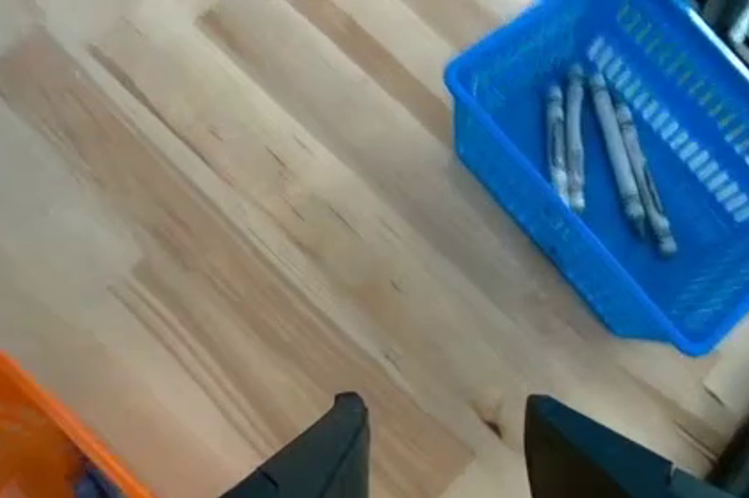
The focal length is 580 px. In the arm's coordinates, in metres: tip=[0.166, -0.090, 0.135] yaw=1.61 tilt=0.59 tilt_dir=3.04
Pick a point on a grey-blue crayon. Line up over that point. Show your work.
Grey-blue crayon: pixel (575, 82)
Spot straight below the gripper: (396, 436)
Error right in the picture ~ 0.090 m
Error up in the picture ~ 0.176 m
Picture right, in the arm's axes = (cos(yaw), sin(yaw)) = (cos(1.61), sin(1.61)) = (-0.039, 0.999)
Picture up, in the arm's axes = (-sin(yaw), cos(yaw)) = (-0.999, -0.039)
Move = error right * picture right + error up * picture up = 0.090 * (-0.039, 0.999) + 0.176 * (-0.999, -0.039) = (-0.179, 0.083) m
Goal = tip + move = (0.166, -0.090) + (-0.179, 0.083) = (-0.013, -0.007) m
Length of the move = sqrt((-0.179)**2 + 0.083**2) = 0.197 m
Already lined up (within 0.02 m)? 0.197 >= 0.02, so no
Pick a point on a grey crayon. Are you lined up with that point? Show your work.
Grey crayon: pixel (602, 104)
Spot straight below the gripper: (396, 436)
Error right in the picture ~ 0.104 m
Error up in the picture ~ 0.164 m
Picture right, in the arm's axes = (cos(yaw), sin(yaw)) = (cos(1.61), sin(1.61)) = (-0.039, 0.999)
Picture up, in the arm's axes = (-sin(yaw), cos(yaw)) = (-0.999, -0.039)
Move = error right * picture right + error up * picture up = 0.104 * (-0.039, 0.999) + 0.164 * (-0.999, -0.039) = (-0.168, 0.097) m
Goal = tip + move = (0.166, -0.090) + (-0.168, 0.097) = (-0.002, 0.007) m
Length of the move = sqrt((-0.168)**2 + 0.097**2) = 0.194 m
Lined up (within 0.02 m)? 0.194 >= 0.02, so no
